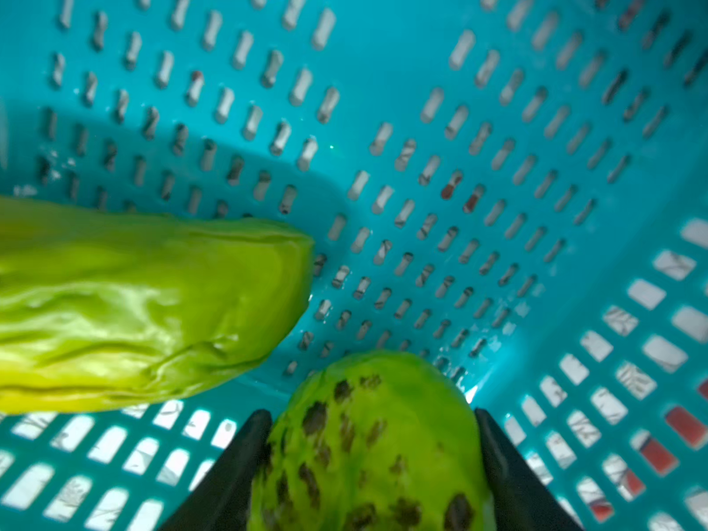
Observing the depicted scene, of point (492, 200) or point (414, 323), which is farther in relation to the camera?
point (414, 323)

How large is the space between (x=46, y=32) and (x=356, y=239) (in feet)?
0.363

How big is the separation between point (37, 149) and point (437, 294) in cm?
15.4

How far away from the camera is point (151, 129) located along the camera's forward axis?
10.3 cm

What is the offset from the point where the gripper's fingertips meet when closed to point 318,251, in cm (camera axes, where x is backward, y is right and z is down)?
(-2.7, -1.8, -5.4)

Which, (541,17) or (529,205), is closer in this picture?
(541,17)

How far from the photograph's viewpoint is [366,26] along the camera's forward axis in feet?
0.292

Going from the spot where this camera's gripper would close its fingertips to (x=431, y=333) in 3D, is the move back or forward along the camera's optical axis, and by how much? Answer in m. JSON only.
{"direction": "forward", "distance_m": 0.043}

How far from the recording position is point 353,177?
0.357 ft

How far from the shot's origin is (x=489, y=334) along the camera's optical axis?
0.138m

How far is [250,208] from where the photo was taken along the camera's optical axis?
0.375 ft

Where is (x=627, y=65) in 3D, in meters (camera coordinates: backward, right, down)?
(-0.091, 0.090, -0.062)

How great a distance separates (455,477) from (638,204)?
0.118m

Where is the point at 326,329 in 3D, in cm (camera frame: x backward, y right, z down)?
(-13.9, -1.2, 2.8)

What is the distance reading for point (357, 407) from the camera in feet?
0.257

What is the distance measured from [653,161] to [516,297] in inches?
2.65

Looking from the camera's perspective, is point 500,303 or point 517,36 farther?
point 500,303

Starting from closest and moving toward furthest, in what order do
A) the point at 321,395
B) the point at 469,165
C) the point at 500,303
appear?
the point at 321,395 → the point at 469,165 → the point at 500,303

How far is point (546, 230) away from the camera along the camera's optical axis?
0.115 m

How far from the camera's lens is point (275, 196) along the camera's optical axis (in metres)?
0.112

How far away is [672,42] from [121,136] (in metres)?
0.183

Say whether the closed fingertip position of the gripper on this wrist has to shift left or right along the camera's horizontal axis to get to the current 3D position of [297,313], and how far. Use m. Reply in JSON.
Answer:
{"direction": "left", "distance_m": 0.023}

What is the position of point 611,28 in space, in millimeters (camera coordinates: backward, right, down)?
(-88, 82, -70)

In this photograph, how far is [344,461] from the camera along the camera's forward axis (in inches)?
2.88

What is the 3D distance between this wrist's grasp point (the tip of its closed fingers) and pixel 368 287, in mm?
52

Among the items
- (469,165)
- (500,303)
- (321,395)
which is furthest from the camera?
(500,303)

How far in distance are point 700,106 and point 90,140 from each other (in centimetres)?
20.9
